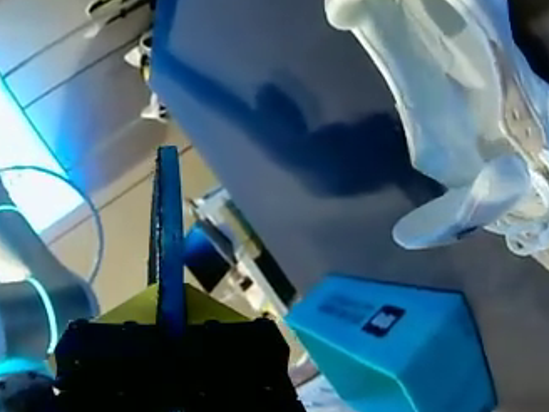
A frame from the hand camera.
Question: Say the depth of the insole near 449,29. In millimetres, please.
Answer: 200 millimetres.

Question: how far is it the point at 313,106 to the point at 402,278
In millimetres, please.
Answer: 300 millimetres.

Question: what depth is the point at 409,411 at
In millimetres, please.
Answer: 606 millimetres.

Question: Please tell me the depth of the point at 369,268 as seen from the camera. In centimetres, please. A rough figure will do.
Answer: 61 centimetres.

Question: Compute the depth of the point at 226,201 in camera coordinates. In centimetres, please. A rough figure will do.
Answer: 177 centimetres.

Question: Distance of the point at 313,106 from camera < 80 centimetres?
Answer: Yep.

